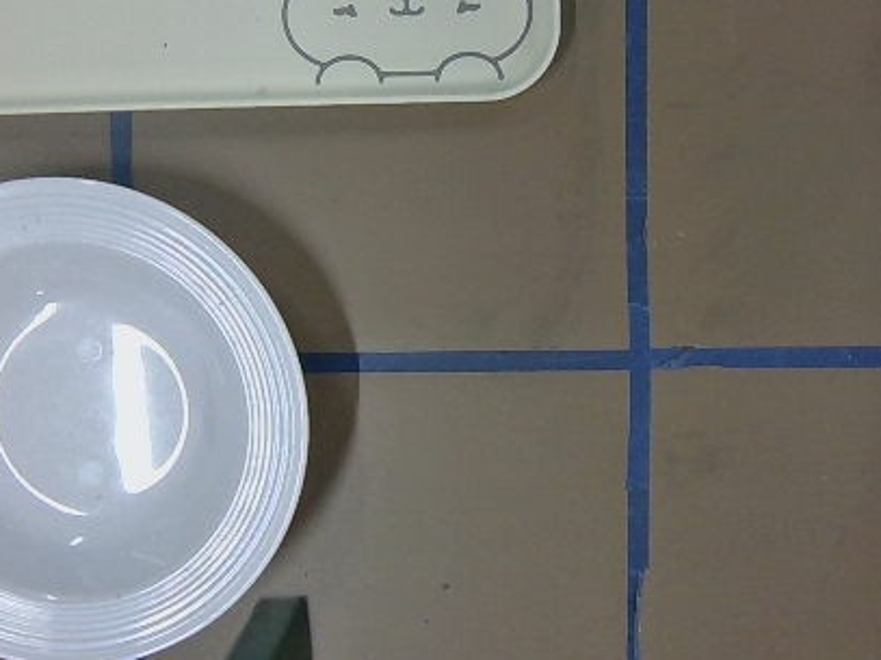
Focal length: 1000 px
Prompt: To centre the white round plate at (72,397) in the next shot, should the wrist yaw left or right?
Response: Left.

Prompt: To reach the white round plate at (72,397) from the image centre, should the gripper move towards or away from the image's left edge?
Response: Towards.

